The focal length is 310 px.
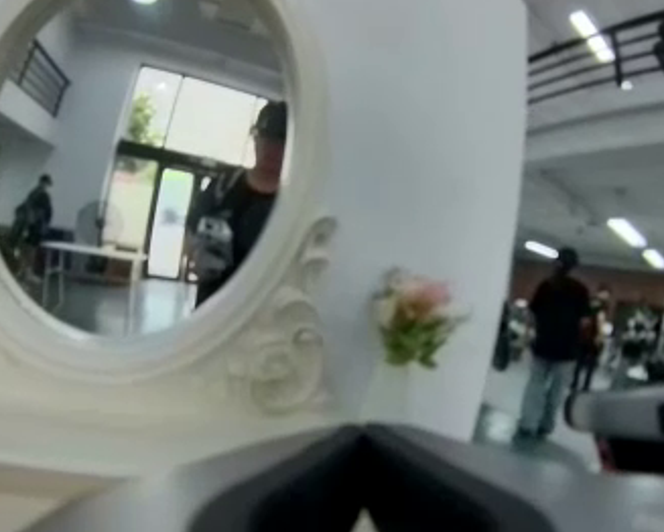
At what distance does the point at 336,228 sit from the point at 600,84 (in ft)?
10.803

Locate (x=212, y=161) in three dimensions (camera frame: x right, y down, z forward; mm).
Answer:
(-173, -150, 419)

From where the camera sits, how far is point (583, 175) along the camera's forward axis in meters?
2.639

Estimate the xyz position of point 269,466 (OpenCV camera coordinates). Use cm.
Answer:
(-1.7, 5.2, 7.1)

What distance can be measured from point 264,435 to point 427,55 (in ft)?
2.456

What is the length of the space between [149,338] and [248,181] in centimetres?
25.6

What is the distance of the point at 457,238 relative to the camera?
61.4 centimetres

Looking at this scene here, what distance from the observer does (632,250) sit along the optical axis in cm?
363.1

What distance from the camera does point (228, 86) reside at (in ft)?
1.355

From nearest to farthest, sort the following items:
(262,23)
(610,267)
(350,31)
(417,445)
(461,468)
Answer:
1. (461,468)
2. (417,445)
3. (262,23)
4. (350,31)
5. (610,267)

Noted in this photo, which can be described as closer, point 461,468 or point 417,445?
point 461,468

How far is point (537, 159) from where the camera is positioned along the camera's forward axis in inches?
96.26

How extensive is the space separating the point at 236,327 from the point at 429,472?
372 mm

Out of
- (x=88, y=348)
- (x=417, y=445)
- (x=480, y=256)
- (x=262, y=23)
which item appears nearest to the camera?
(x=417, y=445)

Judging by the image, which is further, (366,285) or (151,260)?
(366,285)

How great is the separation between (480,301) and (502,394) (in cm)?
352.8

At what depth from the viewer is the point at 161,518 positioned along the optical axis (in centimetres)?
4.5

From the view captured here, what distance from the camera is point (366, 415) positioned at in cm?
43.4

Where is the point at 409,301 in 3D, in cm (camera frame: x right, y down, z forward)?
(10.5, 4.9, 40.7)

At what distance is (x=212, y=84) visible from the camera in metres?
0.405

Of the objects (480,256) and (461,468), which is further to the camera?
(480,256)

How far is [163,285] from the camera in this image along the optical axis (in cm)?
40.4

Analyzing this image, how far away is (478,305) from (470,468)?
672 millimetres
